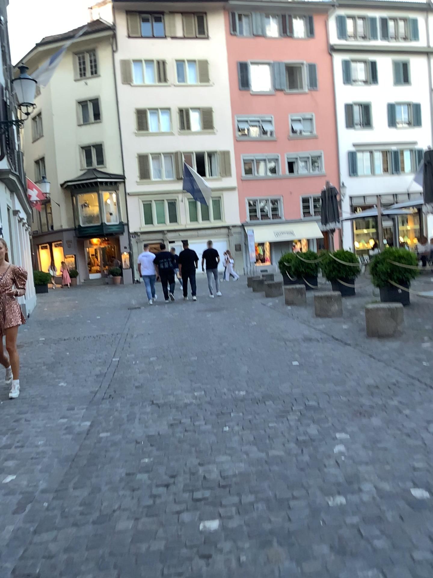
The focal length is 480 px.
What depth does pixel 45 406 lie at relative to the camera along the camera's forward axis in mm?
4473

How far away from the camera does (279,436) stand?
10.7 ft

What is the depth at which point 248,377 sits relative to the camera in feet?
15.7

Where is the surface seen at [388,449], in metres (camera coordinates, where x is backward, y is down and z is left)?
(-2.93, 1.01, -1.05)

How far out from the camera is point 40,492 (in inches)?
111

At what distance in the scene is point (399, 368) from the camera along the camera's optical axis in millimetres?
4730

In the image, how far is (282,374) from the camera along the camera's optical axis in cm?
479

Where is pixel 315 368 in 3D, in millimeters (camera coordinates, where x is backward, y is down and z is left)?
(-4961, 880, -1034)

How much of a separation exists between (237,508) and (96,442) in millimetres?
1457

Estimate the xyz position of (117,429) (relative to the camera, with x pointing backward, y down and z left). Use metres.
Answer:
(-3.72, 1.13, 0.76)

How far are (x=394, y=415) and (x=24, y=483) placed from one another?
254 centimetres

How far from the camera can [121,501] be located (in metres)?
2.60

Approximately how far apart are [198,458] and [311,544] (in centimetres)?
109

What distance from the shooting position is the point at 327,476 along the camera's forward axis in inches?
104

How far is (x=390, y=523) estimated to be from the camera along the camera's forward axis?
2.16 meters
